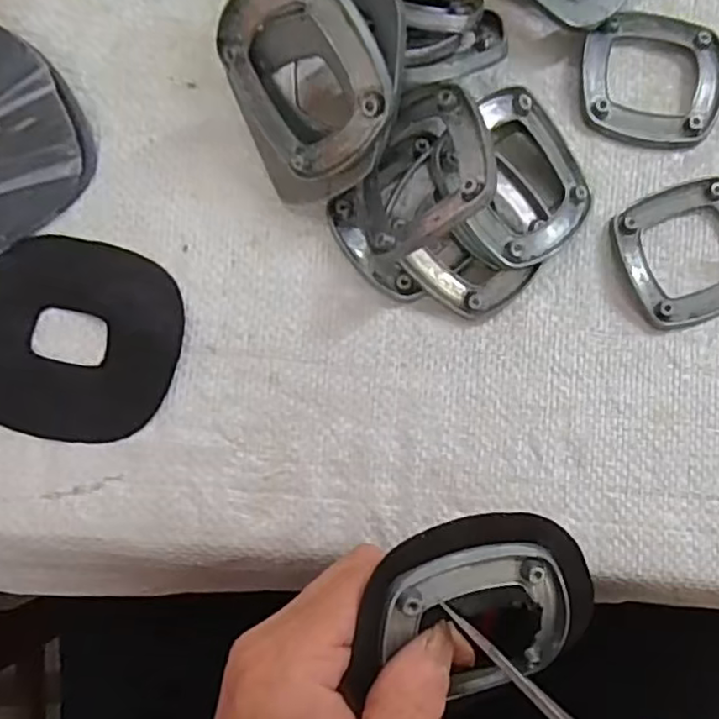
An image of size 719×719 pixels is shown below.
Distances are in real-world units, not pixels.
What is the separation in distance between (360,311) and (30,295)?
0.124 m

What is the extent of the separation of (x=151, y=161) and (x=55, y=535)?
151 millimetres

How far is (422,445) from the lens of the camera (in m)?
0.261

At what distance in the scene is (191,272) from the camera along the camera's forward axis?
282mm

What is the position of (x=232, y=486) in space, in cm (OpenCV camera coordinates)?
(-4.7, 5.0, 26.3)

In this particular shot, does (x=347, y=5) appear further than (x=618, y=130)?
No

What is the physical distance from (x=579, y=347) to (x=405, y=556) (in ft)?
0.409

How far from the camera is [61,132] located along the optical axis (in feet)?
0.931

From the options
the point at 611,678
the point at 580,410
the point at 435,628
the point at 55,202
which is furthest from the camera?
the point at 611,678

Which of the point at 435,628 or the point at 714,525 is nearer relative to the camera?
the point at 435,628

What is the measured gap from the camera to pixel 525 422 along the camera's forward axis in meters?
0.260

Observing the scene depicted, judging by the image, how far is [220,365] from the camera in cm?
27.3

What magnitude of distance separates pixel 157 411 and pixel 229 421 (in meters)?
0.027

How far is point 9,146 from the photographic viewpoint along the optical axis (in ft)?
0.941

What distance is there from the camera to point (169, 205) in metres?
0.290

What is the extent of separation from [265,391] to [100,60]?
14.9cm

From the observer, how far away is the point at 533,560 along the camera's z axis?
0.196m

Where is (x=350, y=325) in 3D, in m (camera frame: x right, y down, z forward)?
(-0.002, -0.012, 0.273)

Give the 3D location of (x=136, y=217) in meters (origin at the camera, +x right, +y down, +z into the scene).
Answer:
(-0.085, -0.053, 0.289)

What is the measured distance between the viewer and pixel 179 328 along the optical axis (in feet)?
0.891

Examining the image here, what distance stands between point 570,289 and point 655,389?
2.13 inches

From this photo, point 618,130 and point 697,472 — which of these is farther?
point 618,130

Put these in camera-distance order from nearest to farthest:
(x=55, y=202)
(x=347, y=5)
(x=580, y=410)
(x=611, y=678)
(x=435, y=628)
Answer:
(x=435, y=628)
(x=347, y=5)
(x=580, y=410)
(x=55, y=202)
(x=611, y=678)
